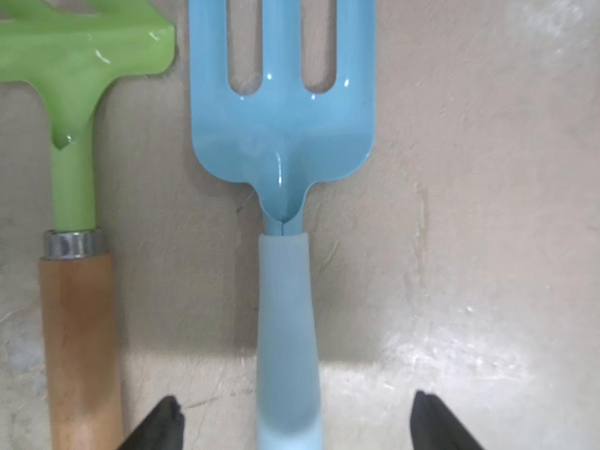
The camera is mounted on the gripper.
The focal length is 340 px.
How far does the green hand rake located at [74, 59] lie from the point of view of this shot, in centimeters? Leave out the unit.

11.8

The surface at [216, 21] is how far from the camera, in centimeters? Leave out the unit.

11.9

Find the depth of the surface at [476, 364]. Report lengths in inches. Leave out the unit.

5.2

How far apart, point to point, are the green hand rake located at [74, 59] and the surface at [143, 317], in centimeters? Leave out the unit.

9.0

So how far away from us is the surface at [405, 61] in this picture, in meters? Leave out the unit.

0.121

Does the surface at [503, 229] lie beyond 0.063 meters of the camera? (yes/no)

yes

